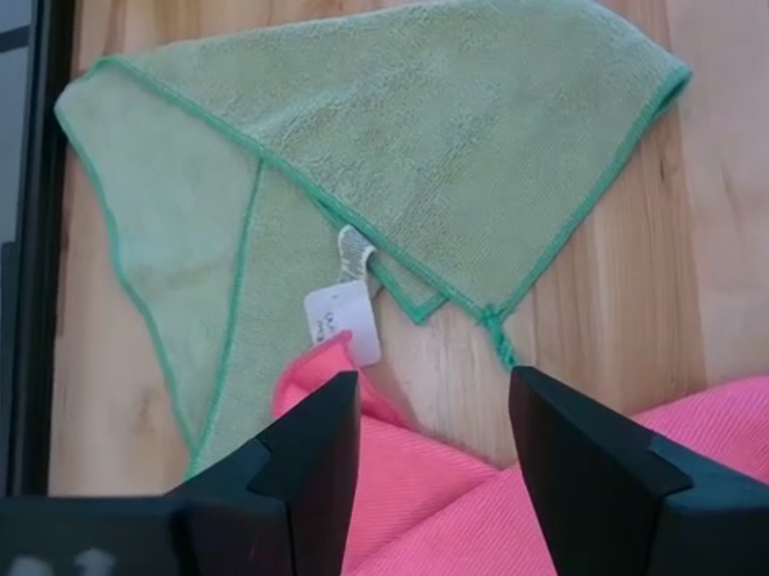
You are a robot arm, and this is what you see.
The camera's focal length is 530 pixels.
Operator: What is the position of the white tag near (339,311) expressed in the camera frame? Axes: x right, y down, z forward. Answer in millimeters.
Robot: (-24, 6, 295)
